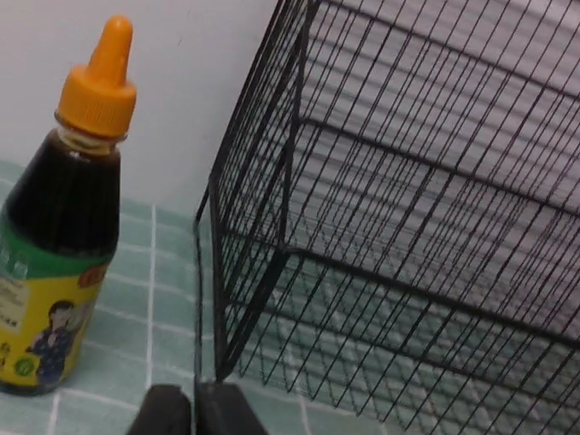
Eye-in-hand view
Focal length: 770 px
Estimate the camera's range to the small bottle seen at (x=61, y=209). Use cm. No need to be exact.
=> 34 cm.
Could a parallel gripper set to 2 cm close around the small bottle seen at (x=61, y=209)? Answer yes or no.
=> No.
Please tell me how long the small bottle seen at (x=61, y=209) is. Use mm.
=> 186 mm.
